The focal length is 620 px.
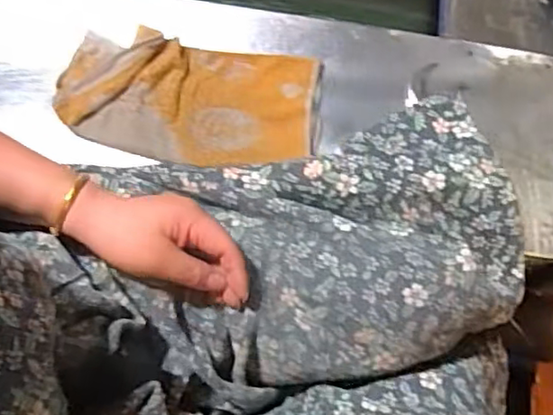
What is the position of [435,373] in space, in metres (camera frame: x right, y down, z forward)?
(0.147, 0.154, 0.570)

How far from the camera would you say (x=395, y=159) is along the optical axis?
1.864 feet

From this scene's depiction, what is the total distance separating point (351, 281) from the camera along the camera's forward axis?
0.524m

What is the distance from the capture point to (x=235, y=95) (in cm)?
61.7

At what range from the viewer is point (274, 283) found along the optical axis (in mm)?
525

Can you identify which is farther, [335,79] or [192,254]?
[335,79]

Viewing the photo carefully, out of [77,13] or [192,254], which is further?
[77,13]

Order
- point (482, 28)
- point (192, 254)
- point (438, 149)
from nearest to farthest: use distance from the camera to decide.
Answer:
point (192, 254)
point (438, 149)
point (482, 28)

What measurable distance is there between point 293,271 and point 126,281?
0.137 meters

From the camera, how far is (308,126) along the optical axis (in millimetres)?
611

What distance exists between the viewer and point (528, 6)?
68.6 centimetres

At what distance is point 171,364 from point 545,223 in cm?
37.6

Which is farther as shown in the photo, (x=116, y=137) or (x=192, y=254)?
(x=116, y=137)

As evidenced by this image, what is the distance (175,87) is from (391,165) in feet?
0.749

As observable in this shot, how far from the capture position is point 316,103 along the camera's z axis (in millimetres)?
625

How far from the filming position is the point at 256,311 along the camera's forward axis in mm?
510

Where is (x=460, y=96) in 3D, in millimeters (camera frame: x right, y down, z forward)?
(186, -112, 620)

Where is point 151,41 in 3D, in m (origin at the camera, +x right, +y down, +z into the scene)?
(-0.126, -0.167, 0.622)

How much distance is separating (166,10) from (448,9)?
0.972 feet

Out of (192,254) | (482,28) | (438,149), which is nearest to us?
(192,254)

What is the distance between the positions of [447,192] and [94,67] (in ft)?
1.206

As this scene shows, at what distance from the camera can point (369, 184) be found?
564 millimetres

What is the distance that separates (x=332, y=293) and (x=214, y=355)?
0.367 feet
